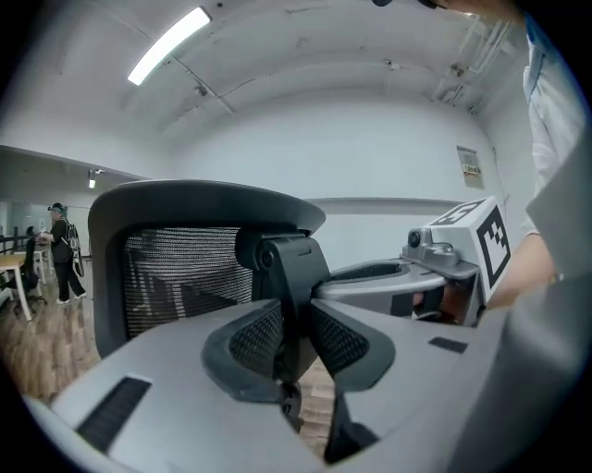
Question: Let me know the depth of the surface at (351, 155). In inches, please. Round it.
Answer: The depth is 53 inches.

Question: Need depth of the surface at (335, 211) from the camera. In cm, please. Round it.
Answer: Close to 145 centimetres.

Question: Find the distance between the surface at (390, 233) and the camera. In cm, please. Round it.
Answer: Approximately 131 centimetres.

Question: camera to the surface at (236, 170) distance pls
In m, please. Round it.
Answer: Its depth is about 1.68 metres.

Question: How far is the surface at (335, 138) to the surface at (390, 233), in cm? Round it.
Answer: The distance is about 122 centimetres.

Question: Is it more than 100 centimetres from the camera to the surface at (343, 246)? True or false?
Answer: True

